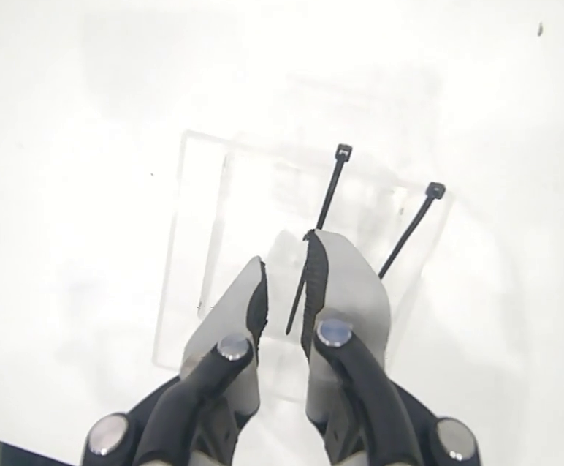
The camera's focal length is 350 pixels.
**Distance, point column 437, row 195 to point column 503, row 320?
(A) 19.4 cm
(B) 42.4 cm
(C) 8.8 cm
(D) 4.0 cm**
(C) 8.8 cm

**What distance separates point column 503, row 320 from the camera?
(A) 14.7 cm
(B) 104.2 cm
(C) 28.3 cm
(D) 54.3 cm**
(A) 14.7 cm

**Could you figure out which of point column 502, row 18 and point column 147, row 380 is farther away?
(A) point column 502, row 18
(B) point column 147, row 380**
(B) point column 147, row 380

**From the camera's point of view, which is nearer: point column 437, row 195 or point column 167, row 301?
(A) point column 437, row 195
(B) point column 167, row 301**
(A) point column 437, row 195

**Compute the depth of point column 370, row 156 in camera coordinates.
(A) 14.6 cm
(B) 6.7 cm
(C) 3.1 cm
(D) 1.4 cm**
(A) 14.6 cm

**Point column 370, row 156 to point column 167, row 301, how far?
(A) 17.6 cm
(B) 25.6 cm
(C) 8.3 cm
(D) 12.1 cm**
(D) 12.1 cm

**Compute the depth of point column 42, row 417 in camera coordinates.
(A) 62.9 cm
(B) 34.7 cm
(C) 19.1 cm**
(C) 19.1 cm

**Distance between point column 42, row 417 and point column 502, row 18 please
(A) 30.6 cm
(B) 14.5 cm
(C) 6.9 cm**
(A) 30.6 cm

